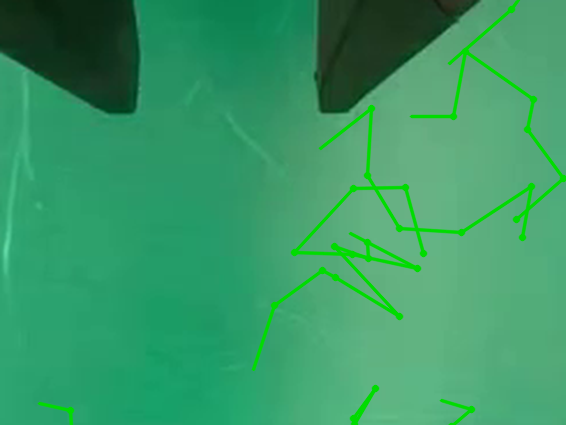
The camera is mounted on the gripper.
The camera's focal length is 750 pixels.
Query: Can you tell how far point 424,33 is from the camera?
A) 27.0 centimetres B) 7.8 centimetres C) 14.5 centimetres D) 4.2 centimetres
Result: B
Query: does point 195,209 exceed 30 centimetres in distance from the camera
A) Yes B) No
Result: B
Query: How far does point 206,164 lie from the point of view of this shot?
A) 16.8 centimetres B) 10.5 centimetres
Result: A
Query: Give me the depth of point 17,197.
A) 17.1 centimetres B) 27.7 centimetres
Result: A
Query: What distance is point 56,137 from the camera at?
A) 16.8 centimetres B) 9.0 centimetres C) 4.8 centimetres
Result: A
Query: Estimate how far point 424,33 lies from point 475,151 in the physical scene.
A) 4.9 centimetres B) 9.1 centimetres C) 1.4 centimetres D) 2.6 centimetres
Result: B
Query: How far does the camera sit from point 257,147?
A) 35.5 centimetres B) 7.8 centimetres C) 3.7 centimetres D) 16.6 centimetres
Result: D
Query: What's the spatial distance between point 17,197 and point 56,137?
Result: 1.7 centimetres
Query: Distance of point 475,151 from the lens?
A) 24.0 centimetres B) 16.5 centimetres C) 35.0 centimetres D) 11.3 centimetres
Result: B
